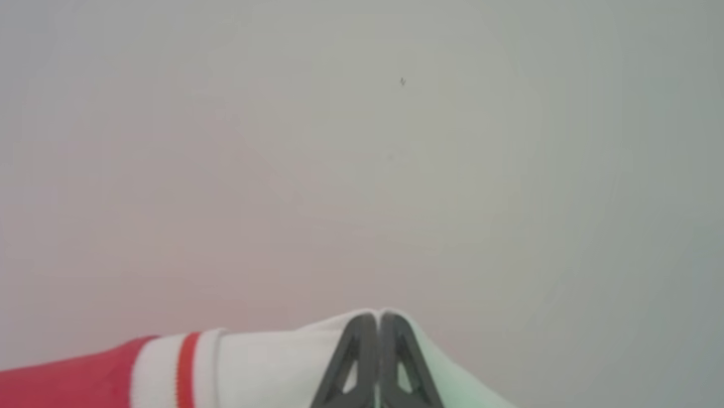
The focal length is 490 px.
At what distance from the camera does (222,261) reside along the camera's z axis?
1.004 feet

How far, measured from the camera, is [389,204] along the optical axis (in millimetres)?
282

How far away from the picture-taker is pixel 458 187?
270 millimetres

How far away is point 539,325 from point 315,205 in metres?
0.147

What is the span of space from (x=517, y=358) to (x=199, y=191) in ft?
0.707

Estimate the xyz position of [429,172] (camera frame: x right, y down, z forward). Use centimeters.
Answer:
(3.8, -1.7, 27.5)

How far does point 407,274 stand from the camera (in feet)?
0.922

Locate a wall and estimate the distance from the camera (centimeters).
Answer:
[433, 86], 27.3 centimeters

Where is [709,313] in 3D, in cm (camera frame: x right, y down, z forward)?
(18.8, 5.8, 25.0)

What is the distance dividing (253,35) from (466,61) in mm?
116

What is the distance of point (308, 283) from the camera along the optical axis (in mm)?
297

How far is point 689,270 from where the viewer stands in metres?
0.246

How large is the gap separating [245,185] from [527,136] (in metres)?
0.161

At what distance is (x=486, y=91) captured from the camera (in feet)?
0.879

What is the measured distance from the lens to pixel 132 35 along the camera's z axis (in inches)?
11.57
